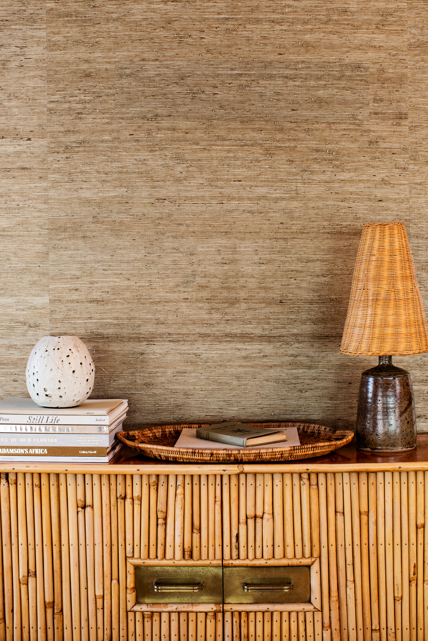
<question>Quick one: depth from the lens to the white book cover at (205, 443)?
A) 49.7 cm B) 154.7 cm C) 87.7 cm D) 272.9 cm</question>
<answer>B) 154.7 cm</answer>
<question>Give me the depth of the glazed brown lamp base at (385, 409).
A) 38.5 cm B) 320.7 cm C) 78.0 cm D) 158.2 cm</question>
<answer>D) 158.2 cm</answer>
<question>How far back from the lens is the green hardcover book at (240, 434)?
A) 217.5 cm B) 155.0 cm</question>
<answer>B) 155.0 cm</answer>
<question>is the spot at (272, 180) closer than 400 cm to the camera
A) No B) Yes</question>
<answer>B) Yes</answer>
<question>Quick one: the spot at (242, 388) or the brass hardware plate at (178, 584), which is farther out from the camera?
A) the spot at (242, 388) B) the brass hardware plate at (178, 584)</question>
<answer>A) the spot at (242, 388)</answer>
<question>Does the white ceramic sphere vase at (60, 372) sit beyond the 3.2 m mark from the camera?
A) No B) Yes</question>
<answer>A) No</answer>
